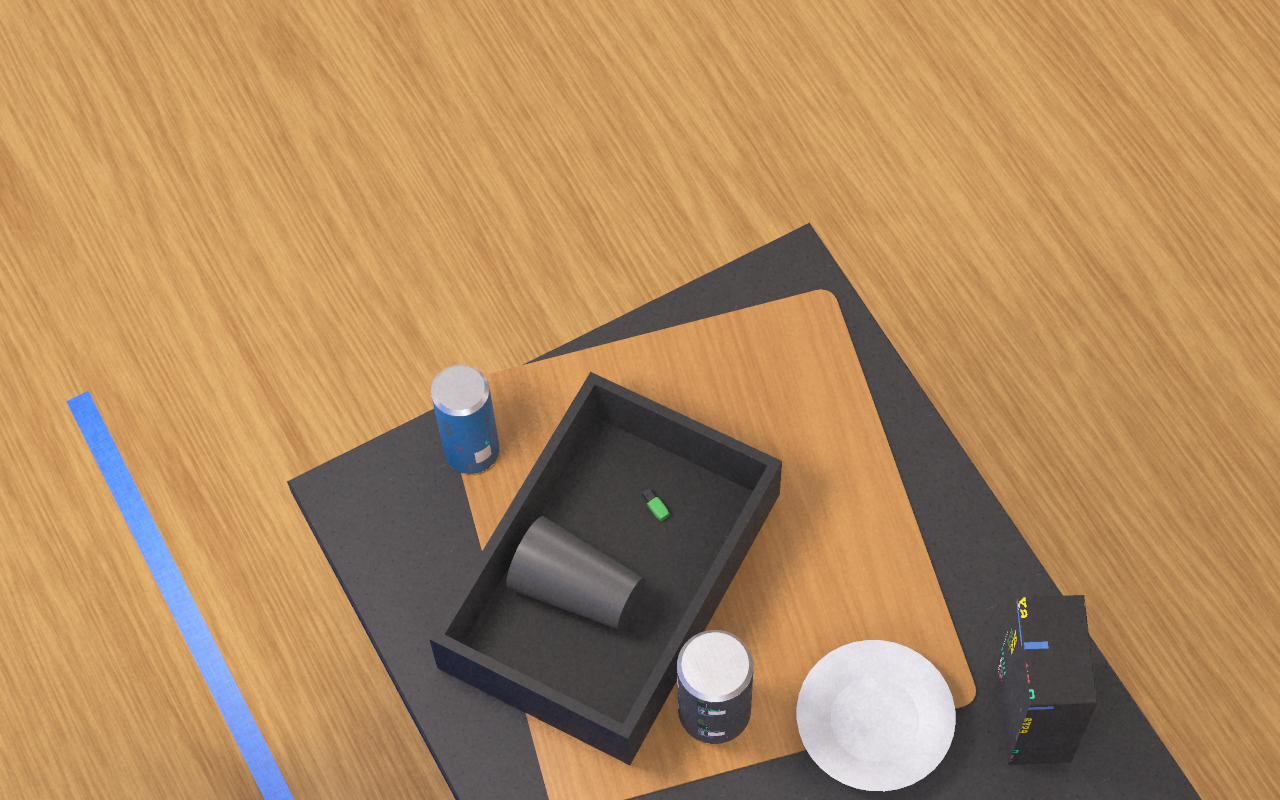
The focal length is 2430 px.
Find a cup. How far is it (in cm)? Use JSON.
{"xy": [573, 575], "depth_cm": 219.0}
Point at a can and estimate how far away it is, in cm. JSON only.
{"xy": [465, 418], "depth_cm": 220.2}
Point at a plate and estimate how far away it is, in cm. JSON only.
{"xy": [876, 715], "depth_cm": 219.4}
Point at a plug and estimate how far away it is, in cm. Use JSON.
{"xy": [656, 505], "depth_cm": 228.1}
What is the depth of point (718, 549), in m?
2.271
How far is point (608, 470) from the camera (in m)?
2.309
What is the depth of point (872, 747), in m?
2.181
